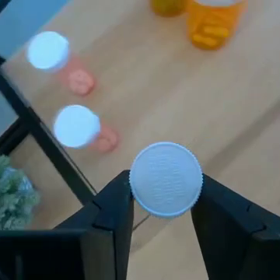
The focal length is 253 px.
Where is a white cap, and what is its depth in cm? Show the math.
Location: (165, 179)
Endpoints: (165, 142), (165, 217)
Span in the image = 217 - 142 = 75 px
True span ≈ 2.7 cm
Distance from the camera = focal length × true span / span in the image = 253 × 2.7 / 75 = 9.1 cm
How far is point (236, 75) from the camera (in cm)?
20.1
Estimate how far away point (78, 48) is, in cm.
23.0
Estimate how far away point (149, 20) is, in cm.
22.2
